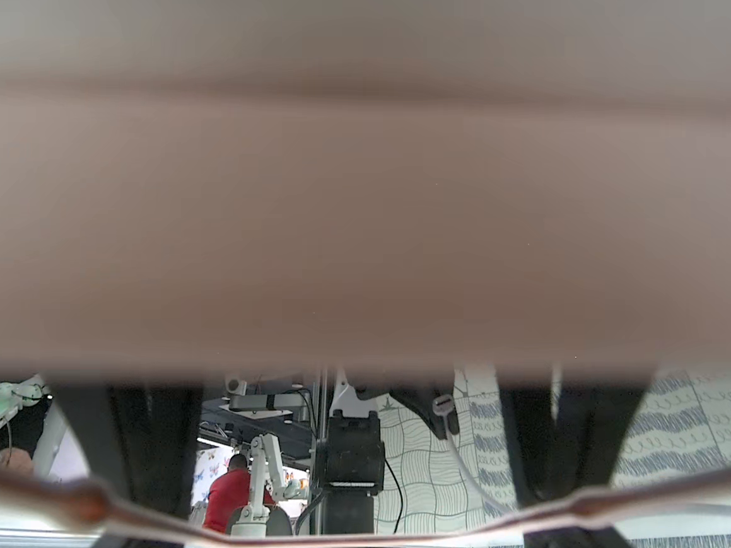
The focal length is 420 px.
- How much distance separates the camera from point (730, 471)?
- approximately 79 mm
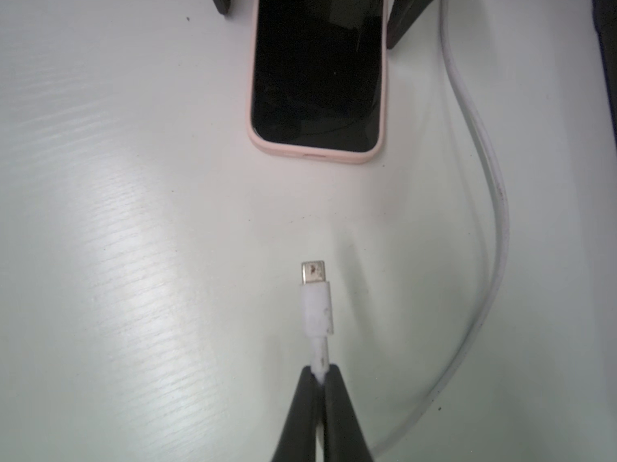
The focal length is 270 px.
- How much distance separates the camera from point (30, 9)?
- approximately 140 mm
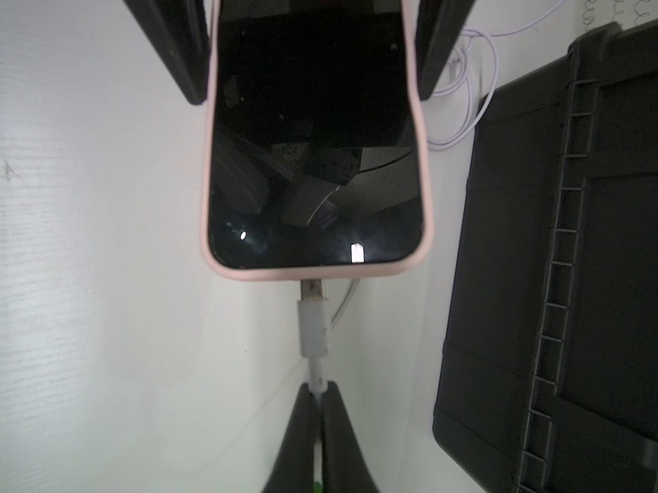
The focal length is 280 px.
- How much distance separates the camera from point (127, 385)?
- approximately 181 mm
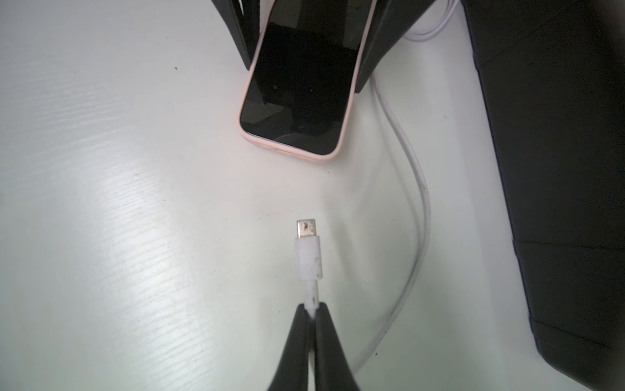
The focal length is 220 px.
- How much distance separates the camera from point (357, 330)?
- approximately 174 mm
